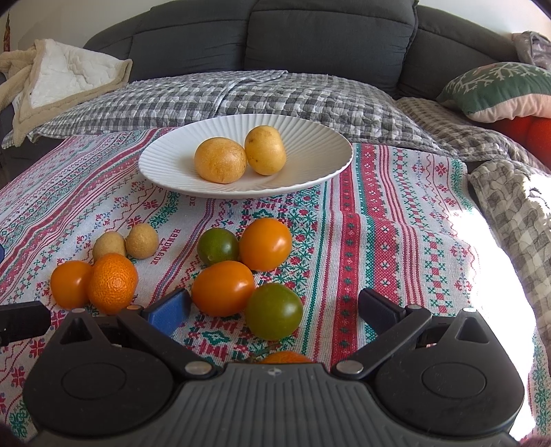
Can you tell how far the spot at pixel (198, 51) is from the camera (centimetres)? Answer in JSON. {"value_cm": 77.1}
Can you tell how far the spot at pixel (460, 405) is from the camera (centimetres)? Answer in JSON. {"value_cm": 3.5}
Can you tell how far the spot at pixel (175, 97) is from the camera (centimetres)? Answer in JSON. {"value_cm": 39.8}
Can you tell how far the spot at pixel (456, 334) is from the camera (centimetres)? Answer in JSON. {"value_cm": 6.3}
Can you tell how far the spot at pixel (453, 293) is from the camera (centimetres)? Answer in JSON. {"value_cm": 14.3}
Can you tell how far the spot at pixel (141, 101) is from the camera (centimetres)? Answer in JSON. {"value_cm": 41.4}
